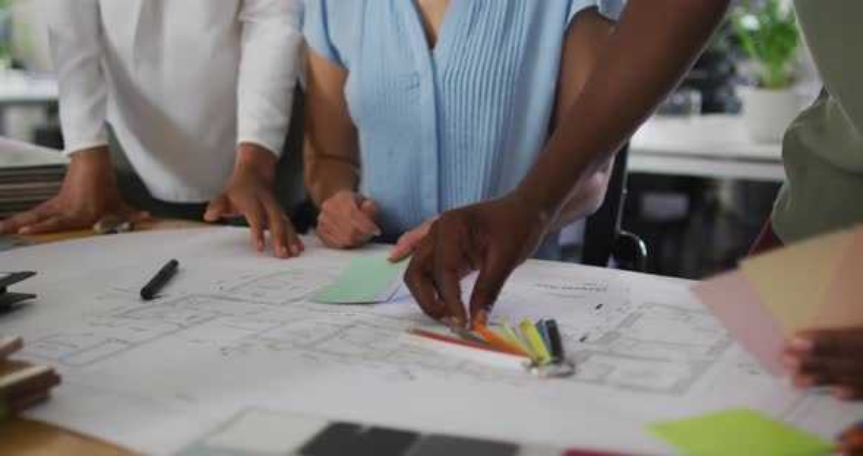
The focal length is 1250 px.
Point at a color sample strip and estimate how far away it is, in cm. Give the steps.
Position in the image: (461, 350)
Endpoints: (401, 335), (524, 363)
Size in the image = √((524 − 401)² + (363 − 335)²) = 126 px
Actual size ≈ 12.3 cm
Depth = focal length × actual size / size in the image = 1250 × 12.3 / 126 = 122.0 cm
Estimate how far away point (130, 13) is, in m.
1.910
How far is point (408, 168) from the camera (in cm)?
181.1
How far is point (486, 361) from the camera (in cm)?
119.3
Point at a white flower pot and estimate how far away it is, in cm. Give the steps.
Position in the image: (770, 111)
Endpoints: (745, 120), (802, 101)
Size in the image = √((802 − 745)² + (120 − 101)²) = 60 px
Actual size ≈ 14.6 cm
Depth = focal length × actual size / size in the image = 1250 × 14.6 / 60 = 304.2 cm
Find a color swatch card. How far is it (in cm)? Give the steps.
Position in the image: (364, 282)
Endpoints: (312, 300), (407, 265)
Size in the image = √((407 − 312)² + (300 − 265)²) = 101 px
Actual size ≈ 11.8 cm
Depth = focal length × actual size / size in the image = 1250 × 11.8 / 101 = 146.0 cm
